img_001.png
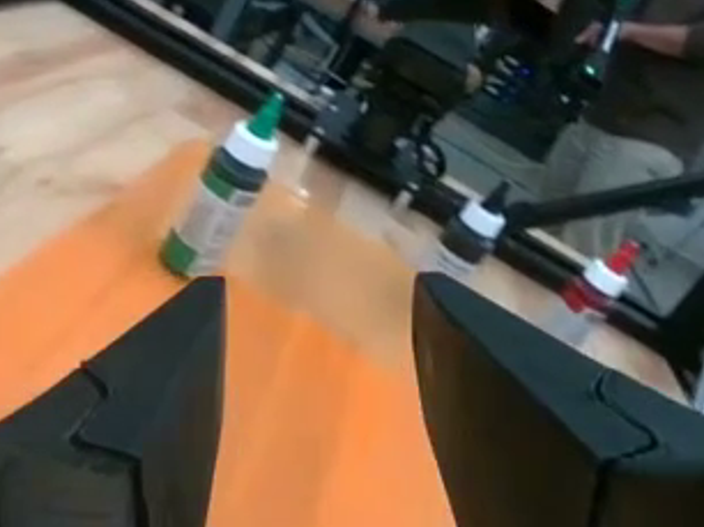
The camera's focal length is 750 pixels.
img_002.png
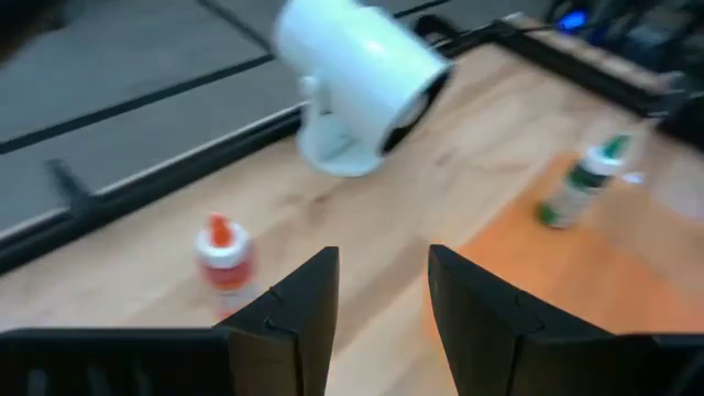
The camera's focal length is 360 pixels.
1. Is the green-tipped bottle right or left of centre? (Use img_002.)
right
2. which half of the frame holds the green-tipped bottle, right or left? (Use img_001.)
left
